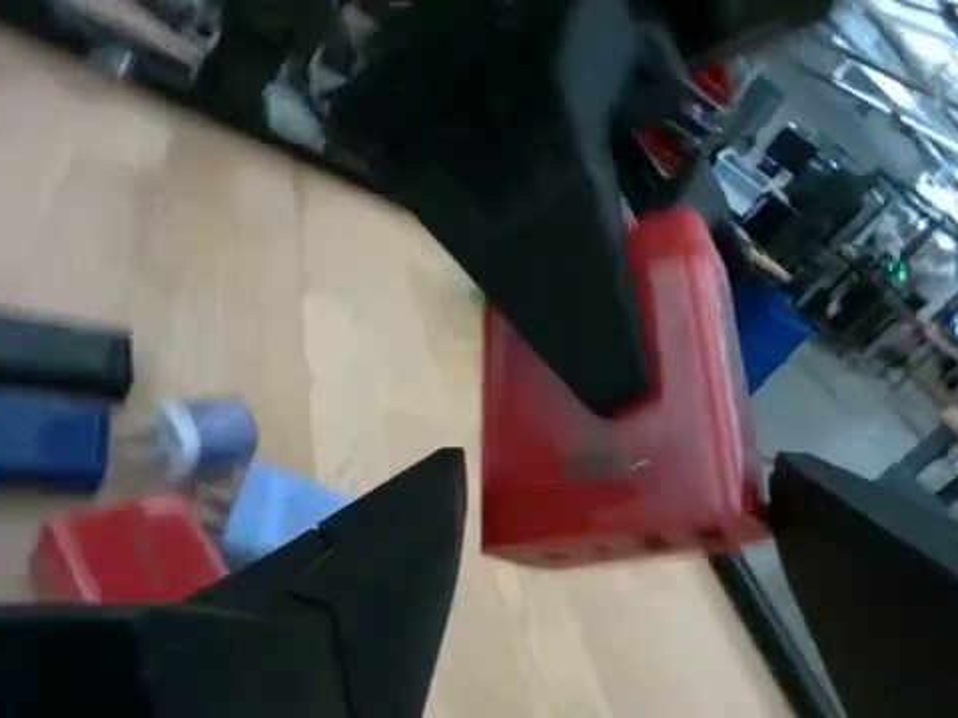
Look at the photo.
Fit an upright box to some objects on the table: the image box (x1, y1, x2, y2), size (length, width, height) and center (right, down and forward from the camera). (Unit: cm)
1. purple cylinder: [156, 397, 259, 481], [3.6, 2.7, 3.1], [-11.8, 3.9, 29.1] cm

